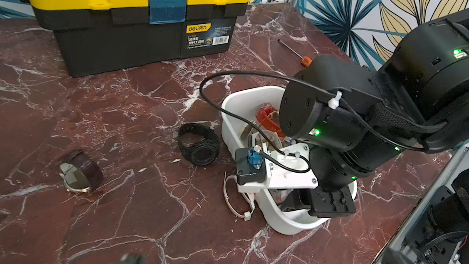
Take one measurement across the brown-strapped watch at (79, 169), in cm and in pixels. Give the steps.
Real size ≈ 5.8 cm
Endpoints: (71, 151), (89, 192)
Size in pixels = √((89 - 71)² + (192 - 151)²) = 45 px
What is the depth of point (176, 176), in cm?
38.2
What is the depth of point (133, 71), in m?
0.484
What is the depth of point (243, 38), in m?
0.680
